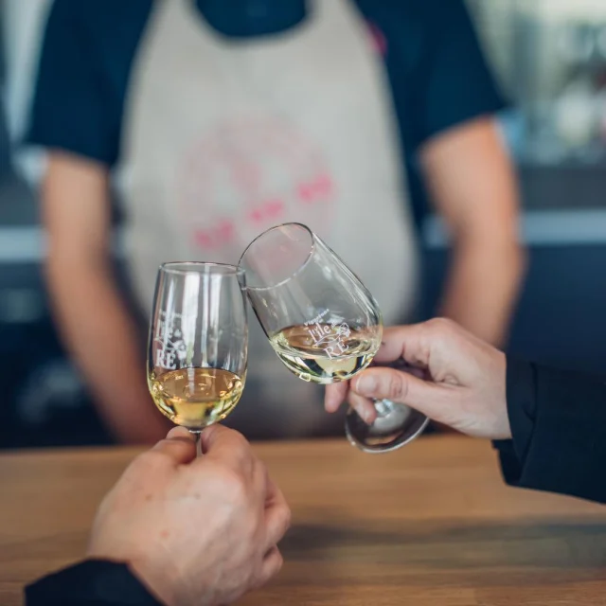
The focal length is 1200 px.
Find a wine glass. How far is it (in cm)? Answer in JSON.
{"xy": [322, 324], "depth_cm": 69.5}
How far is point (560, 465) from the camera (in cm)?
71.6
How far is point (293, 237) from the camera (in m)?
0.70
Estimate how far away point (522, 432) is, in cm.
72.3
